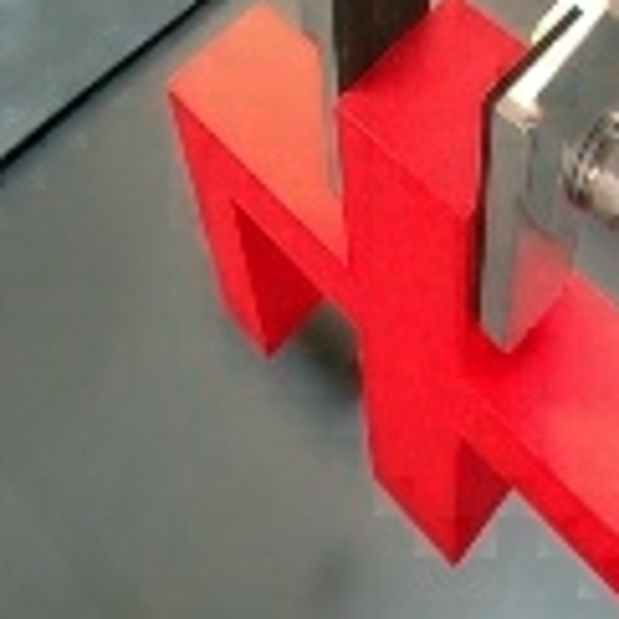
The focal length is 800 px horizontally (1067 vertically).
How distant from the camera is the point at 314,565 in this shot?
1.348 ft

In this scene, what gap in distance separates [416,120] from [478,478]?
3.01 inches

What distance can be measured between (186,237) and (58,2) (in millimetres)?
165

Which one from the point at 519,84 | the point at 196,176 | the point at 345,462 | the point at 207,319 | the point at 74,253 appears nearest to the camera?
the point at 519,84

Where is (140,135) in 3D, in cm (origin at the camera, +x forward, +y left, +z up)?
(56.6, 11.3, 8.8)

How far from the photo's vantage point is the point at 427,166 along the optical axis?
133mm

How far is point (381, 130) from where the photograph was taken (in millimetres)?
138

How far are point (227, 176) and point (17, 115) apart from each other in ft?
1.350

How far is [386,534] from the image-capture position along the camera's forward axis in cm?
41.4

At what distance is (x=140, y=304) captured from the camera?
49.9cm

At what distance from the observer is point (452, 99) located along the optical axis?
140 mm

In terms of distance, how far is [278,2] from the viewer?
620 mm

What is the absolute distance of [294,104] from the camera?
0.633 ft

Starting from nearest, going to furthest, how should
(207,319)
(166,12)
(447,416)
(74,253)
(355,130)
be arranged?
(355,130)
(447,416)
(207,319)
(74,253)
(166,12)

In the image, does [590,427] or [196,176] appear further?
[196,176]

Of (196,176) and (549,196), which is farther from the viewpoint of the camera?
(196,176)

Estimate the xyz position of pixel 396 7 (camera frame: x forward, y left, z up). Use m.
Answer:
(0.144, -0.016, 0.040)

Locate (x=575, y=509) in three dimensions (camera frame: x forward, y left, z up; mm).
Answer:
(140, -49, -27)

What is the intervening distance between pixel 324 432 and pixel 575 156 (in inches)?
13.38

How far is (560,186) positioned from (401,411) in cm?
7.2

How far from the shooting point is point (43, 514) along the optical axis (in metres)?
0.430

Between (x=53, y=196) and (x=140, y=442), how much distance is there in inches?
6.34

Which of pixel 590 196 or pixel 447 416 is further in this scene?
pixel 447 416
